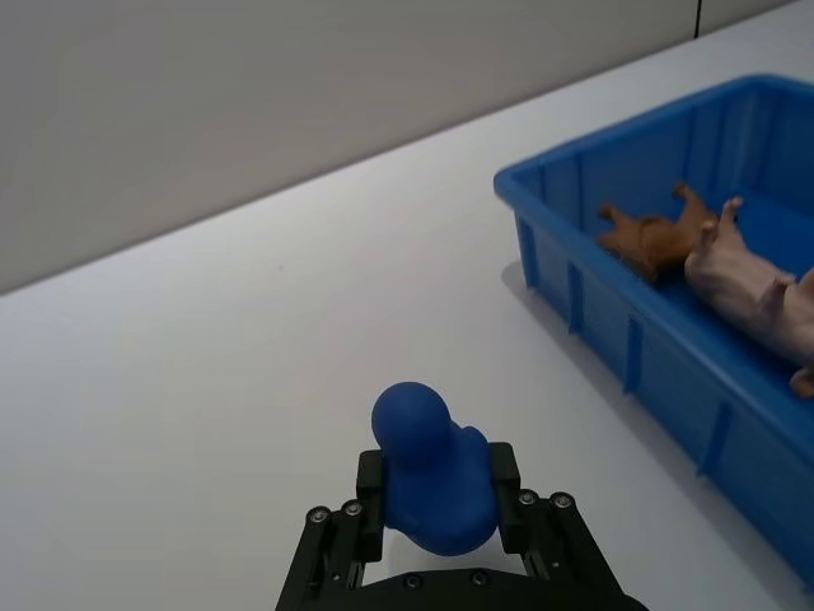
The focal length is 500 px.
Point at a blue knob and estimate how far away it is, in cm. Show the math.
Position in the image: (427, 469)
Edges: (384, 475), (490, 460)
Size in the image = √((490 - 384)² + (475 - 460)²) = 107 px
Real size ≈ 3.6 cm
Depth = focal length · real size / size in the image = 500 · 3.6 / 107 = 16.8 cm
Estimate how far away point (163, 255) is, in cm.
43.1
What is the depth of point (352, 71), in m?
0.456
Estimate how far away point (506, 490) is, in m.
0.157
